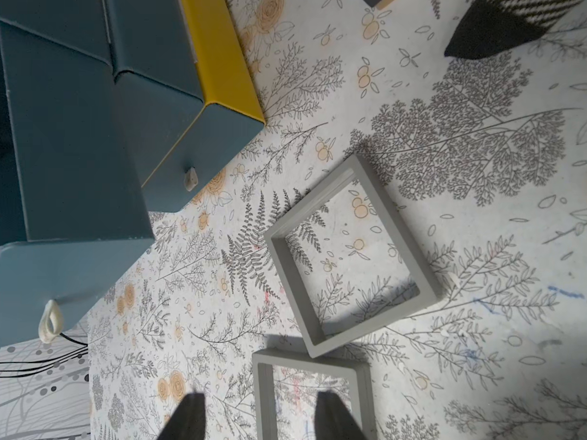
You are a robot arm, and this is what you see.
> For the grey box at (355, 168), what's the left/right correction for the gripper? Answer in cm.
right: 6.9 cm
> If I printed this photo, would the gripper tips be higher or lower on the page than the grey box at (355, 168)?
lower
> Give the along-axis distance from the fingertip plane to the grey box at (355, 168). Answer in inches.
6.6 in
